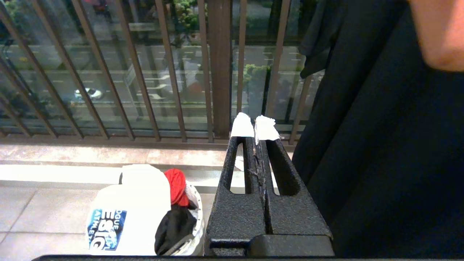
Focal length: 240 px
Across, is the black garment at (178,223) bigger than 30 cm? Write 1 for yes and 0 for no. 0
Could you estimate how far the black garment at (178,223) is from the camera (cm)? 84.3
